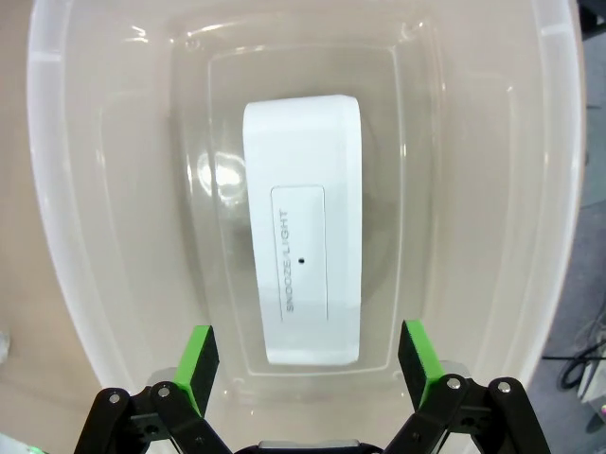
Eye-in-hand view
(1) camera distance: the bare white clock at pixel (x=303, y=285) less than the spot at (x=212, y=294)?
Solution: Yes
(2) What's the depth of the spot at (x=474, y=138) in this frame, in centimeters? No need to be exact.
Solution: The depth is 17 centimeters.
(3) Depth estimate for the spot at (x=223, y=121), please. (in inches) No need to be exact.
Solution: About 8 inches.
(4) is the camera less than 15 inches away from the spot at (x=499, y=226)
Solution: Yes
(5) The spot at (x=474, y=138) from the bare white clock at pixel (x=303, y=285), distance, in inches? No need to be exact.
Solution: Approximately 5 inches.
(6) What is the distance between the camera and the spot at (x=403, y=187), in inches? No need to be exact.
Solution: Its depth is about 8 inches.
